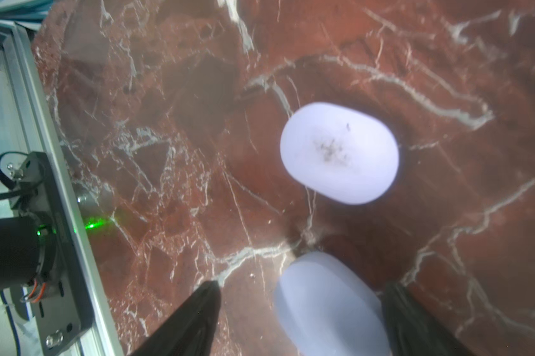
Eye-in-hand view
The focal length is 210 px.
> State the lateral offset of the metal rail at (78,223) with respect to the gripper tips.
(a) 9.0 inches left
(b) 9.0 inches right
(a) 9.0 inches left
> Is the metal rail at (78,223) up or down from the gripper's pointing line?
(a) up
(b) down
(b) down
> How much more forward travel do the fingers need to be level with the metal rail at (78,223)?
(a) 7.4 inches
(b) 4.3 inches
(b) 4.3 inches
